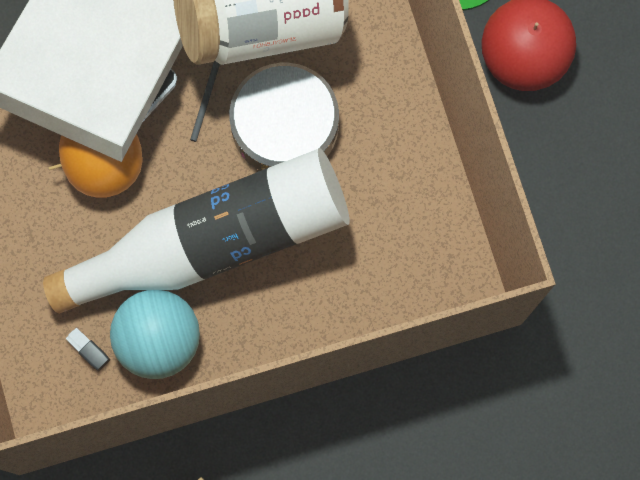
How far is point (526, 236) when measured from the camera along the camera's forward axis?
3.315ft

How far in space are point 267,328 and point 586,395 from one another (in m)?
0.250

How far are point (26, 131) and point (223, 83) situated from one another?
16.1 centimetres

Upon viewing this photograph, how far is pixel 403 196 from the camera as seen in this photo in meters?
1.169

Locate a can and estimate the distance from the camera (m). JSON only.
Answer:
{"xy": [283, 114], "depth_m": 1.146}

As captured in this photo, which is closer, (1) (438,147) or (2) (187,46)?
(2) (187,46)

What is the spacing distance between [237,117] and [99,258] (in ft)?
0.500

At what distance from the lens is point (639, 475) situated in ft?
3.693

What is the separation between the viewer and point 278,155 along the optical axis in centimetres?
113.9

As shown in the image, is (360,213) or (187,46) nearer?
(187,46)

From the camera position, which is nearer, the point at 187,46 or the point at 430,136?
the point at 187,46

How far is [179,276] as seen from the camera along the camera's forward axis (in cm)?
108.8

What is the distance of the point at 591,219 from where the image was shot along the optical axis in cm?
116.8

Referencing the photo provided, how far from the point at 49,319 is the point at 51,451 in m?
0.137

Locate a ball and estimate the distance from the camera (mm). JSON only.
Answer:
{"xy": [154, 334], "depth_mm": 1079}

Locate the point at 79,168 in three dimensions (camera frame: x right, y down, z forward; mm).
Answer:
(-180, -54, 1113)

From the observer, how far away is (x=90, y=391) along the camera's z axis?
1.136 m

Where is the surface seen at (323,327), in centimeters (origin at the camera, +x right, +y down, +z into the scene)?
(0.3, 6.7, 114.6)

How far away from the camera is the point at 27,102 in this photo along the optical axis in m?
1.071
